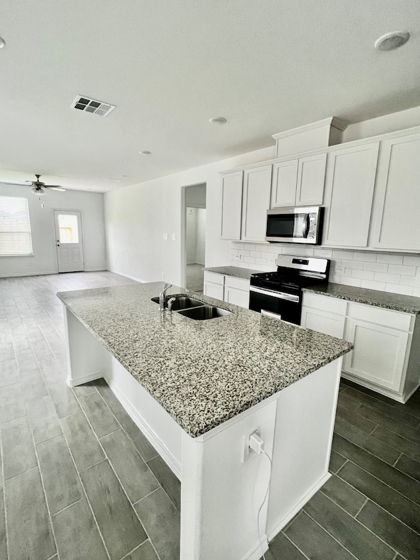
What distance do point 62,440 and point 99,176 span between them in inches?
222

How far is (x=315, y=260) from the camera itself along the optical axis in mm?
3204

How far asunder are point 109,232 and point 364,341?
823cm

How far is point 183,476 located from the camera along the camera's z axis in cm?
95

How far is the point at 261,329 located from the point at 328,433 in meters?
0.71

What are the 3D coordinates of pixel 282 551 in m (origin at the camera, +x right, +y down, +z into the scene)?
(0.34, 1.26, 1.24)

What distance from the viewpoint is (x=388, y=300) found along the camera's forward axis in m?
2.40

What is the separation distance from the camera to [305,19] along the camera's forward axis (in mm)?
1499

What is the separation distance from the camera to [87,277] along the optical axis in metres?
8.01

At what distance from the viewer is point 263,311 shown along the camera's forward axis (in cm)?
322

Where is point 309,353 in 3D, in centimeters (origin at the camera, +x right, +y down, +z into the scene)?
(48, 35, 129)

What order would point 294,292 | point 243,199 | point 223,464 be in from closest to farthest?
point 223,464
point 294,292
point 243,199

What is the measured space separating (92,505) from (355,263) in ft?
9.92

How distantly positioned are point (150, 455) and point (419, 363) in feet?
8.38

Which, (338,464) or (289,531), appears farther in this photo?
(338,464)

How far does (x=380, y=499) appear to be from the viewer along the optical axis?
1507 mm

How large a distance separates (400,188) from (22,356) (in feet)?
13.9

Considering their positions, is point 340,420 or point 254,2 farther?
point 340,420

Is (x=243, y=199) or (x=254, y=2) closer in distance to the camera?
(x=254, y=2)

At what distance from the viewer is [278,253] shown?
373 cm

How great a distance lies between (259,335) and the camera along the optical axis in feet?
4.88

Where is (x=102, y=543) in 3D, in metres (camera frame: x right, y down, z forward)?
(-0.51, 1.24, 1.26)

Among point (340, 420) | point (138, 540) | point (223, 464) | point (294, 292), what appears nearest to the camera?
point (223, 464)
